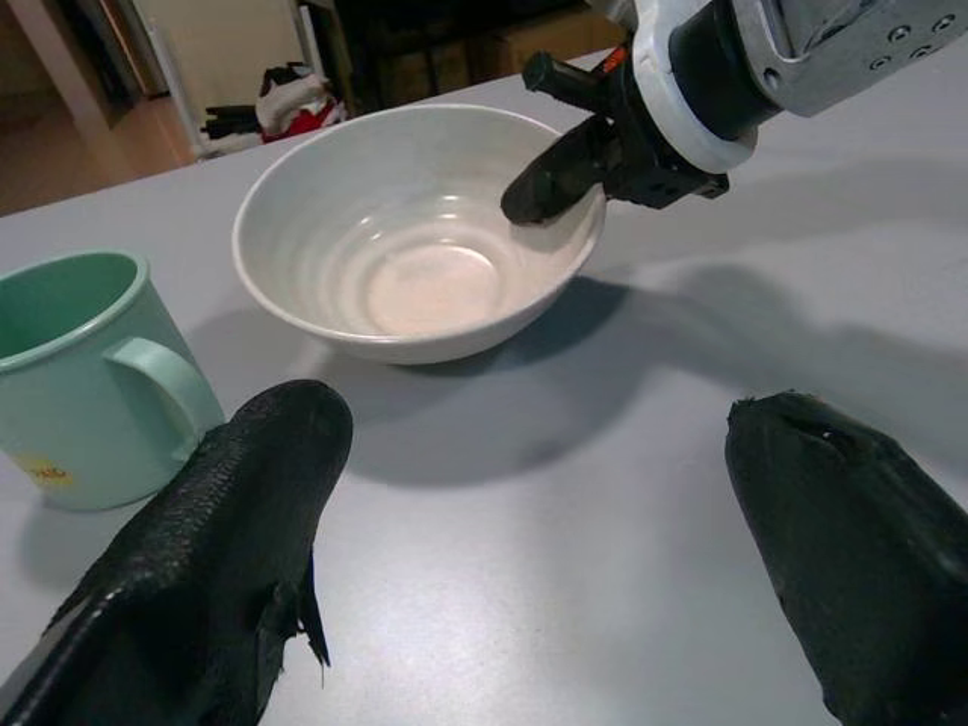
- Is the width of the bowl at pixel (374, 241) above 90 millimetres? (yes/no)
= yes
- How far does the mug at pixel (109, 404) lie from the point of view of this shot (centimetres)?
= 22
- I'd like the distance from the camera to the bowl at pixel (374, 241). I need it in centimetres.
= 34
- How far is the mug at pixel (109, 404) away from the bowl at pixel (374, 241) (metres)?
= 0.16
